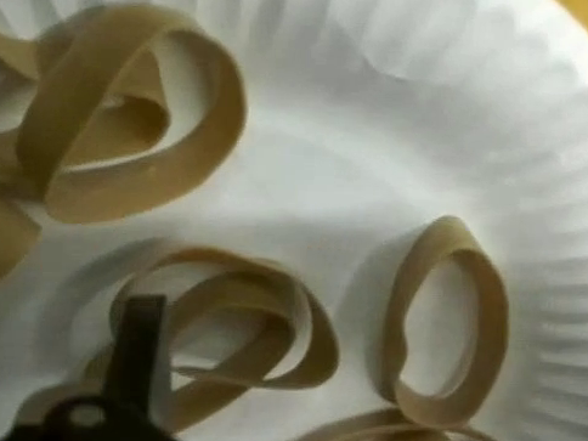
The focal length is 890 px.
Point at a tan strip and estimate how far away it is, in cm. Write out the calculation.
Pixel: (436, 411)
Edges: (386, 316), (507, 328)
Span in pixels = sqrt((507 - 386)^2 + (328 - 316)^2) = 122 px
True span ≈ 3.0 cm
Depth = focal length * true span / span in pixels = 890 * 3.0 / 122 = 21.9 cm
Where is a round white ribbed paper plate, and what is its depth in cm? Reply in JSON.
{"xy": [447, 107], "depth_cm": 18.6}
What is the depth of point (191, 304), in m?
0.200
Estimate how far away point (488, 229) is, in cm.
20.2
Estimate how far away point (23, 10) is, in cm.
16.6
